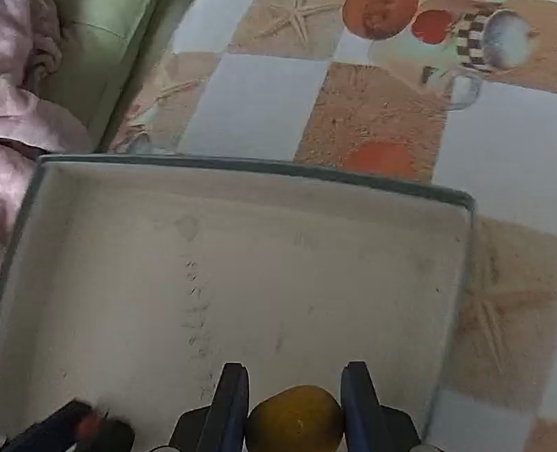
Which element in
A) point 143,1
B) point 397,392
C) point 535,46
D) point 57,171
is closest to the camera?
point 397,392

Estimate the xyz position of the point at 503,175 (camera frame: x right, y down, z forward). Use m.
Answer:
(0.087, -0.022, 0.150)

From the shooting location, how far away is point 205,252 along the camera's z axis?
7.12 inches

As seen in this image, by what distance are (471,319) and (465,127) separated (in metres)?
0.080

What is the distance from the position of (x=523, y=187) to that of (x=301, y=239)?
3.57 inches

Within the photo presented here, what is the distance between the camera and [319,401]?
0.102 meters

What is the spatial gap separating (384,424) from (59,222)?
7.94 inches

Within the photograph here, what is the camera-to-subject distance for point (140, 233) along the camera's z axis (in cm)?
19.8

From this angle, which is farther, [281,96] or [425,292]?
[281,96]

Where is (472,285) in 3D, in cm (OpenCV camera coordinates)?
(7.0, 2.0, 14.1)

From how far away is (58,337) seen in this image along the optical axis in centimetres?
19.9

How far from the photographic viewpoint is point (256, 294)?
0.543 ft

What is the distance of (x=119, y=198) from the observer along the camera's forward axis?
0.212 metres

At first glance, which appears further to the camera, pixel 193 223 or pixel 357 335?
pixel 193 223

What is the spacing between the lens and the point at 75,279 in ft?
0.677

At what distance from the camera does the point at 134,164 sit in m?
0.176

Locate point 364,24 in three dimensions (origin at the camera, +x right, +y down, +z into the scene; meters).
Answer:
(0.044, -0.107, 0.204)

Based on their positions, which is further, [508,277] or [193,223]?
[193,223]

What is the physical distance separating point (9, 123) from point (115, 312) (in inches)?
12.98

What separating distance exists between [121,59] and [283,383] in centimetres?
59.9

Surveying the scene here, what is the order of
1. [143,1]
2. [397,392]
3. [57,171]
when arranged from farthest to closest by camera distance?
[143,1] → [57,171] → [397,392]

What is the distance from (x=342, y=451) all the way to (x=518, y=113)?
0.152m

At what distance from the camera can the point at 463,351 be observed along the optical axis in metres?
0.134
